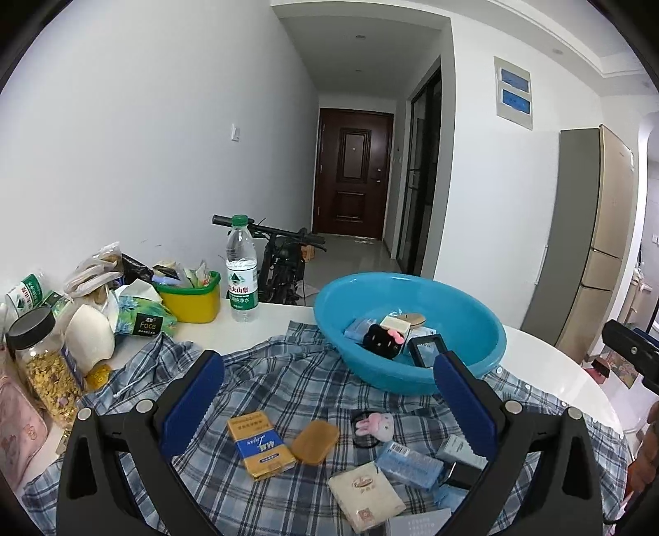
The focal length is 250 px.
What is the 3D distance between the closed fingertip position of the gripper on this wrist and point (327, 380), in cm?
28.8

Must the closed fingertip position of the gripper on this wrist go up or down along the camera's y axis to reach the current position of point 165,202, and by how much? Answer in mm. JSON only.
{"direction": "up", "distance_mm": 314}

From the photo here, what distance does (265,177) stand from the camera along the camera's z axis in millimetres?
1777

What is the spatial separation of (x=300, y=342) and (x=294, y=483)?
27.7 cm

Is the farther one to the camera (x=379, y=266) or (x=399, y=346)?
(x=379, y=266)

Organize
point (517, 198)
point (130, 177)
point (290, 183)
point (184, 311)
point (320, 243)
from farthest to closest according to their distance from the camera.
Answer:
point (290, 183), point (517, 198), point (320, 243), point (130, 177), point (184, 311)

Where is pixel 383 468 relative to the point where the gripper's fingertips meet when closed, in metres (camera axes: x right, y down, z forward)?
(0.063, 0.183, 0.095)

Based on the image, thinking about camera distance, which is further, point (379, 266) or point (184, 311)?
point (379, 266)

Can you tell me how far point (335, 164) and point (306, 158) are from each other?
853 millimetres

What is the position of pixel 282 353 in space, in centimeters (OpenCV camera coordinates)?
(-7.9, 12.7, 41.1)

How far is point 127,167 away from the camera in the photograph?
1.732 ft

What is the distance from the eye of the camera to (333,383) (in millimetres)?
384

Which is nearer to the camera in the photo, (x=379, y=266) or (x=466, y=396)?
(x=466, y=396)

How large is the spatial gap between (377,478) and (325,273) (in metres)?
2.580

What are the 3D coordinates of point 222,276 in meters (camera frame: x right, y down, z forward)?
(-0.591, -0.010, 1.312)

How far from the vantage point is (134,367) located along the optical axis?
0.297 m

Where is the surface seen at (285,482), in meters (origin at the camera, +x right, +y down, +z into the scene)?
(-0.050, 0.234, 0.217)

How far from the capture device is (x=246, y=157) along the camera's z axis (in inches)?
54.82

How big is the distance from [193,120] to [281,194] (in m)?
1.513

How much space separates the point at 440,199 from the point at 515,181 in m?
0.590

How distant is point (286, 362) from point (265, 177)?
5.645 feet

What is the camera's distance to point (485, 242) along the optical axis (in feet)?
4.905

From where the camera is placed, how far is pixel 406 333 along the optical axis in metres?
0.450

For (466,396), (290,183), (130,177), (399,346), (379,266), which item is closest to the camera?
(466,396)

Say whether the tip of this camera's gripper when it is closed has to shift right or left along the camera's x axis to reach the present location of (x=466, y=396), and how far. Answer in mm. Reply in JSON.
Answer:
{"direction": "right", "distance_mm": 52}

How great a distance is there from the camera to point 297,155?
2642mm

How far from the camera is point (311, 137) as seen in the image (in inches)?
131.80
